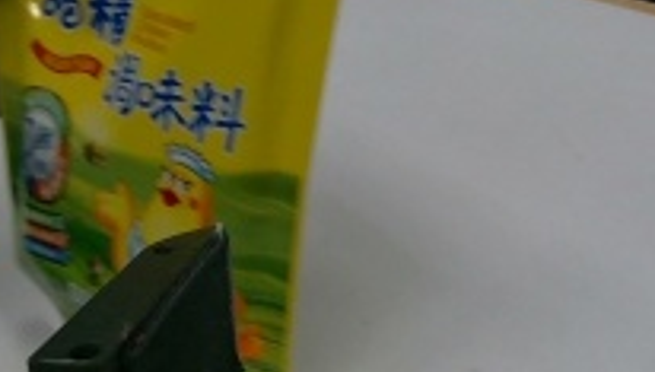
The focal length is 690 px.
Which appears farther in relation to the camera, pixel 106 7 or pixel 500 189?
pixel 500 189

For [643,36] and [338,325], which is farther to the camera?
[643,36]

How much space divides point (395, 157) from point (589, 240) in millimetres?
124

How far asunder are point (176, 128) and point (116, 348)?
15.4 cm

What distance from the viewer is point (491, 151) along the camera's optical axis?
37.2 cm

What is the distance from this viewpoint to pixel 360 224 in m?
0.338

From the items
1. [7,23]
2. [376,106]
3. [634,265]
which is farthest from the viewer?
[376,106]

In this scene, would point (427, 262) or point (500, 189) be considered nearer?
point (427, 262)

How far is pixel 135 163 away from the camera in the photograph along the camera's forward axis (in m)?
0.227

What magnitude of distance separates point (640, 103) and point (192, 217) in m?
0.285

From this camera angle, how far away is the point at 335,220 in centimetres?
34.5

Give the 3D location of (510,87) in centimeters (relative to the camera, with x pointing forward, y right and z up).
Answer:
(42.8, 11.6, 6.2)

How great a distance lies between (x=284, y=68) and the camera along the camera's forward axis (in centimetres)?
19.6

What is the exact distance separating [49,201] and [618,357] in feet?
0.704

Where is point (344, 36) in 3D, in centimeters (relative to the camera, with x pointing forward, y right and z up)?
(53.6, 1.5, 11.3)

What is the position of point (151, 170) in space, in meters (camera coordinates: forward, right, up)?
(0.225, -0.055, 0.004)

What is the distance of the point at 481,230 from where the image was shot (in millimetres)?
318

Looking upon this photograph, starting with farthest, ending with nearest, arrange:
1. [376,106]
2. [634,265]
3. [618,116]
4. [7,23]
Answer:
[376,106]
[618,116]
[634,265]
[7,23]

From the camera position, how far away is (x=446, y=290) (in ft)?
0.948

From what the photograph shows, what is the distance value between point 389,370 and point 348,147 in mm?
169

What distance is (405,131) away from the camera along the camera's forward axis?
404 millimetres

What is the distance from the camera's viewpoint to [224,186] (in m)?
0.213

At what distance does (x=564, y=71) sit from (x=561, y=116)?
0.187 ft
